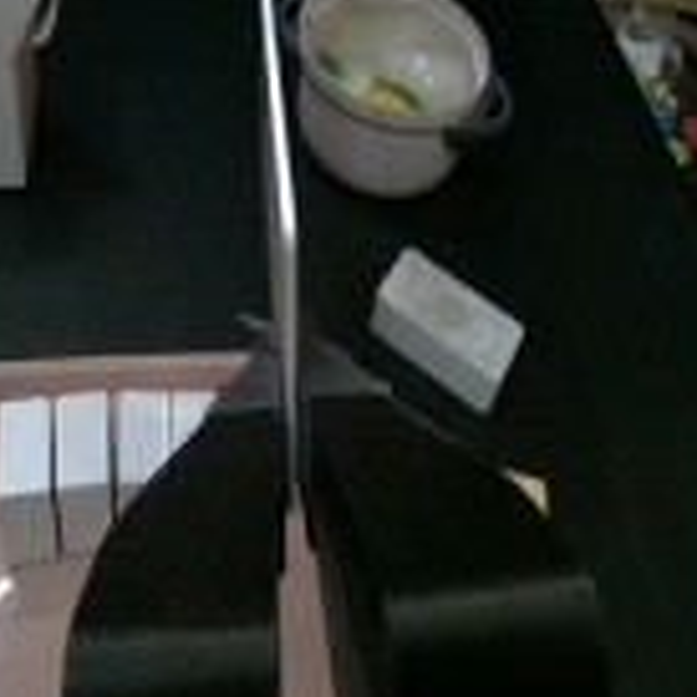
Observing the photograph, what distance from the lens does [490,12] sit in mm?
566

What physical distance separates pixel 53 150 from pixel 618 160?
0.34 m

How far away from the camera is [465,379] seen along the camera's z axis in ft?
1.26

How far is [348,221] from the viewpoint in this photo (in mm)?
434

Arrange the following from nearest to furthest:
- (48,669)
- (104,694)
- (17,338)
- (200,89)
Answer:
(104,694), (48,669), (17,338), (200,89)

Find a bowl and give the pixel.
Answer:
(389,83)

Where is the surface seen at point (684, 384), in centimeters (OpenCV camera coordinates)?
(16.9, 1.3, 42.3)

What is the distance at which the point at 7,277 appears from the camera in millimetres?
379

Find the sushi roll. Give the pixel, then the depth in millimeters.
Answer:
(104, 450), 300 millimeters

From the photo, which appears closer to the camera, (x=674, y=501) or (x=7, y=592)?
(x=7, y=592)

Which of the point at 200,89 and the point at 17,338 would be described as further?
the point at 200,89

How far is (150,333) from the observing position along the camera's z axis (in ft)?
1.24

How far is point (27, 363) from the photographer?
0.35 metres

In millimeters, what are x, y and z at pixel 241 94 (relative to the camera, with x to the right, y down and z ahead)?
(-65, -116, 474)

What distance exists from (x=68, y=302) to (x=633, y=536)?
0.27 meters

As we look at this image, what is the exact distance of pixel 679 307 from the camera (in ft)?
1.48

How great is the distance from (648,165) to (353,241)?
8.03 inches

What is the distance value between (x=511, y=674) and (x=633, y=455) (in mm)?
341

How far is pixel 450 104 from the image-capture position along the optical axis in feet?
1.56
